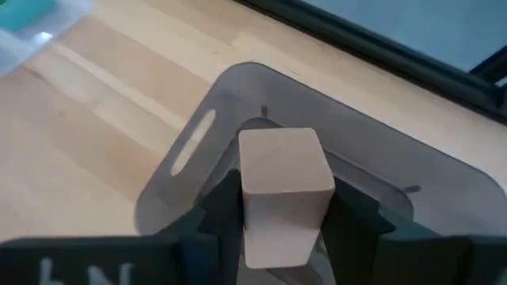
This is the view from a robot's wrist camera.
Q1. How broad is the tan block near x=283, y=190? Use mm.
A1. 29

